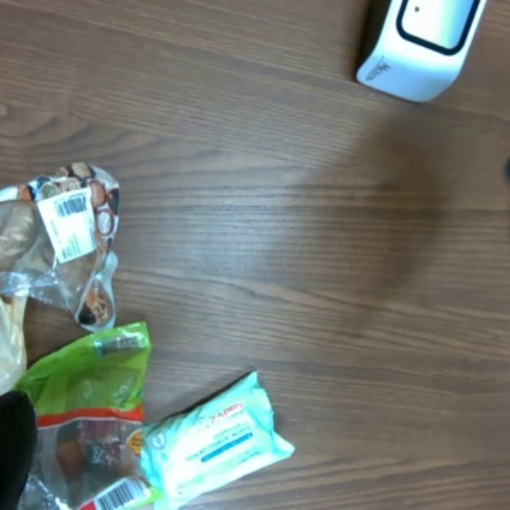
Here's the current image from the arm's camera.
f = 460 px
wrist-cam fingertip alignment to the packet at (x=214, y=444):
left 49 mm, then down 252 mm
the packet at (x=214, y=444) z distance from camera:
402 mm
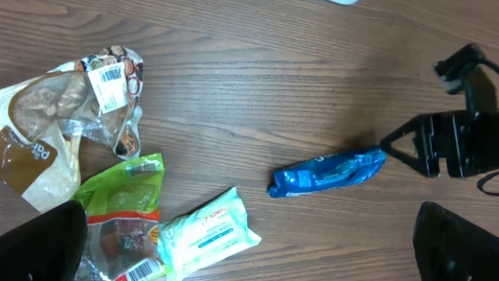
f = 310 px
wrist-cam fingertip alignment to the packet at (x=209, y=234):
left 47 mm, then down 251 mm
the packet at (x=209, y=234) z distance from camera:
403 mm
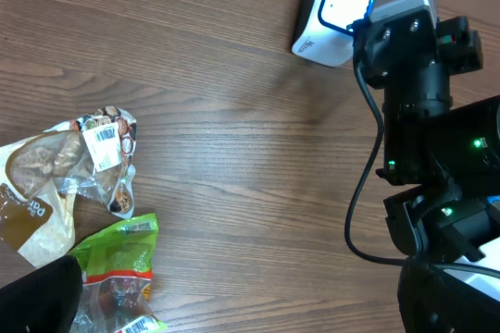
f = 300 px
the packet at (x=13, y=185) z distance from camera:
335 mm
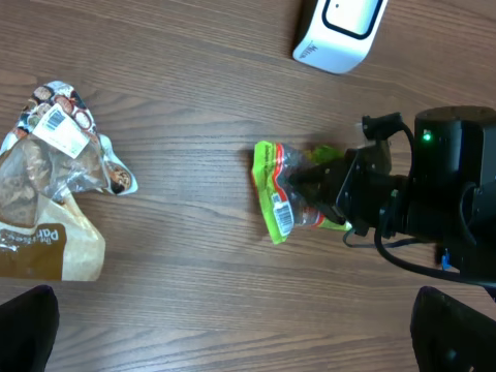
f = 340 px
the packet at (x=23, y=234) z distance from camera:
346 mm
